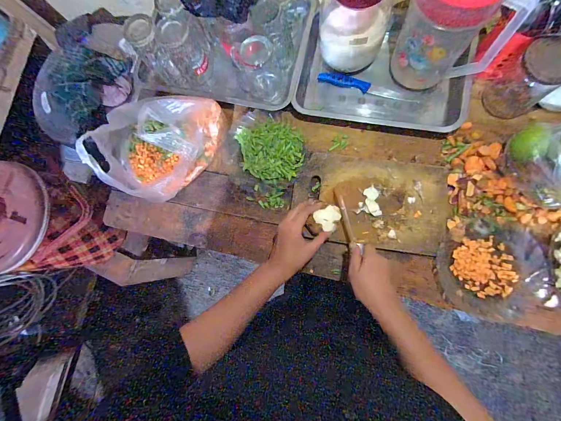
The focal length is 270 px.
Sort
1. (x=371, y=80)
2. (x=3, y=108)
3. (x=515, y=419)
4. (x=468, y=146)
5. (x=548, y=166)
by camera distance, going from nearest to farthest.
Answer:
(x=548, y=166)
(x=468, y=146)
(x=371, y=80)
(x=3, y=108)
(x=515, y=419)

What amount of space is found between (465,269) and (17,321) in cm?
145.1

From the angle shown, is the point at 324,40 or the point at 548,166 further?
the point at 324,40

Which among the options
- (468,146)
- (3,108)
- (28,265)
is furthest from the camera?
(3,108)

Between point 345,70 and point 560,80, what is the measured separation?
37.1 centimetres

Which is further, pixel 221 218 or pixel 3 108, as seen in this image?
pixel 3 108

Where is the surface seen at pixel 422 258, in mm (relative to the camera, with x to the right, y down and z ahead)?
(277, 93, 536)

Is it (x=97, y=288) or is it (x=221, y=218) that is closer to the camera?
(x=221, y=218)

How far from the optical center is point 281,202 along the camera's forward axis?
587 millimetres

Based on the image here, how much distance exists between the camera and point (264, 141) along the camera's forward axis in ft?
1.924

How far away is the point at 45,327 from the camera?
113.7 cm

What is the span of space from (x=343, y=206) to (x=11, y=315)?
1.236m

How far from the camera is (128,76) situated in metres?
0.722

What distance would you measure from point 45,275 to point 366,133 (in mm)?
1228

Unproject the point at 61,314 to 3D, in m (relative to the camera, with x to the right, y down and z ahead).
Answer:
(-0.931, 0.441, 1.166)

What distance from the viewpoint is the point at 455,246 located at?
0.525 meters

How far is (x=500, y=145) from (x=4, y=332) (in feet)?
5.285

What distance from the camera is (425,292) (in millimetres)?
533

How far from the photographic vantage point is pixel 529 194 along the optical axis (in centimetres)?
51.5

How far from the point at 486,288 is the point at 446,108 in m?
0.359

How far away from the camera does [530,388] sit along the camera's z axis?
1133 millimetres

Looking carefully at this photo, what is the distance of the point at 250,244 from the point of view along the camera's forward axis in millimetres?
598

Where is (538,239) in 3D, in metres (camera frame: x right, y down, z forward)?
(0.473, 0.054, 0.502)
